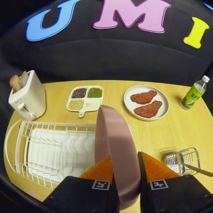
> Distance of the black cloth wall at (127, 59) from the lens? Roughly is fine. Spell it out.
Fifty-two centimetres.
> Which object lies further away from the lens, the wooden-handled spoon at (199, 170) or the light wooden table at (179, 133)?
The light wooden table.
> what is distance of the green bottle at (193, 94) to the camera
Roughly is fine. Spell it out.
Thirty-three centimetres.
> How far from the light wooden table at (179, 133) is the green bottle at (193, 94)? Roughly is fine. Spell it out.
Twenty centimetres.
